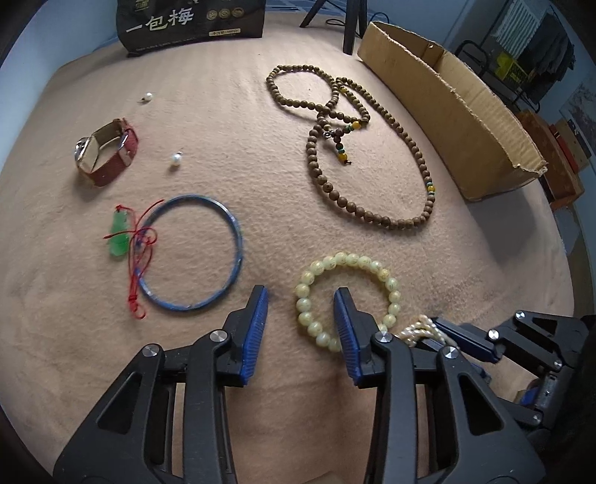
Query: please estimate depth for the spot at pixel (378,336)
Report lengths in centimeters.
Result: roughly 7.7 cm
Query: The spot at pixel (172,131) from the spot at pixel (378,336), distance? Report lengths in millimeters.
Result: roughly 192 mm
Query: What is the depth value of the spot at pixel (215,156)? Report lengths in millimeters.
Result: roughly 146 mm
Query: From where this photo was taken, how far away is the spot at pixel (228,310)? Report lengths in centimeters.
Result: roughly 11.3 cm
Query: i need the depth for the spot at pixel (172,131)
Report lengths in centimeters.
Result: roughly 15.0 cm
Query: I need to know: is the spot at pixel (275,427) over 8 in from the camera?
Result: no
